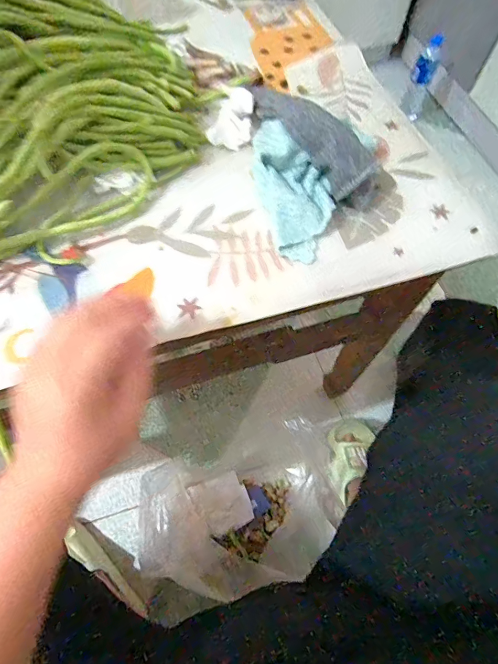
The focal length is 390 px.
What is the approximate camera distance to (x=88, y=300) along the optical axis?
0.33m

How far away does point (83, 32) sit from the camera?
1.276 feet

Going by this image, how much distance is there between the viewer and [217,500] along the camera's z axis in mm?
712

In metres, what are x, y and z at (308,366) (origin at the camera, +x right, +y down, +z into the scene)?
(0.130, 0.076, 0.852)

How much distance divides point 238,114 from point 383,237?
206mm

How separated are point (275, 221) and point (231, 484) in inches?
21.01

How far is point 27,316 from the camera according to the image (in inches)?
12.82

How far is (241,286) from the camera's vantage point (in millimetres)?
347

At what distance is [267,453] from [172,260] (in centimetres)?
52.7

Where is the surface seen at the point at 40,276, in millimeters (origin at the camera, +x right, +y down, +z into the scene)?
(-183, -49, 341)

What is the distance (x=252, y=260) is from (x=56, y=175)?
19.4 cm

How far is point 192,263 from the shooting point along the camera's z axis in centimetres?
35.4

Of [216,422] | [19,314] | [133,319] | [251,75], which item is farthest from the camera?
[216,422]

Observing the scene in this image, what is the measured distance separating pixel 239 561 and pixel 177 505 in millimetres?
141

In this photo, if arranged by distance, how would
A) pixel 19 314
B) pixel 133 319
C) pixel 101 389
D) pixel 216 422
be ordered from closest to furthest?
pixel 101 389, pixel 133 319, pixel 19 314, pixel 216 422

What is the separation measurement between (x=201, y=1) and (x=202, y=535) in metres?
0.84

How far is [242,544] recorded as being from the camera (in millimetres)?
680

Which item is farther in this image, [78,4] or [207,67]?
[207,67]

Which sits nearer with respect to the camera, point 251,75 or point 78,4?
point 78,4

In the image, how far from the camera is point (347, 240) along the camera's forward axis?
1.230 ft

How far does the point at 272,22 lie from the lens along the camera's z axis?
551 mm

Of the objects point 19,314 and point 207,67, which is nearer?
point 19,314

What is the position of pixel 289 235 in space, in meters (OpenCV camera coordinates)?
(0.038, -0.090, 0.365)
